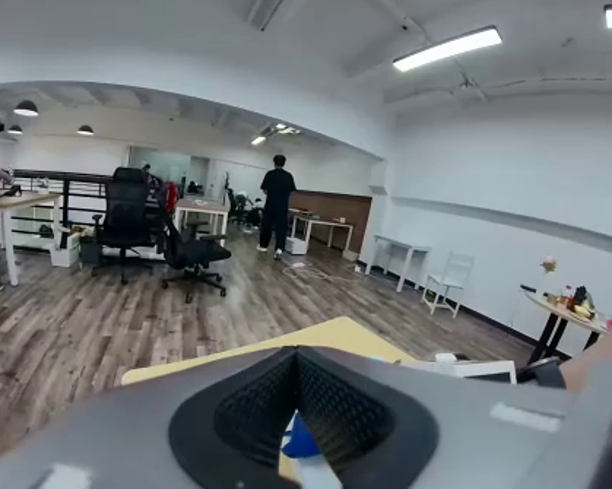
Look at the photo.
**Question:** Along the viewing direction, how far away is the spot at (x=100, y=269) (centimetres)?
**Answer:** approximately 189.9 cm

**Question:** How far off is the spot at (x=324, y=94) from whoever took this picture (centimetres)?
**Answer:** approximately 306.8 cm

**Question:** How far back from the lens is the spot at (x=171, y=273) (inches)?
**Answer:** approximately 91.8 in

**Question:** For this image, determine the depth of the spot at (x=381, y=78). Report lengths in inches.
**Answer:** approximately 121.0 in

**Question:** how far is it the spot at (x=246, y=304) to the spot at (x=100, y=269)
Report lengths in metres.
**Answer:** approximately 1.762 m

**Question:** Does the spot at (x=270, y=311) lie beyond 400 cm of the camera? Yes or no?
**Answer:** no

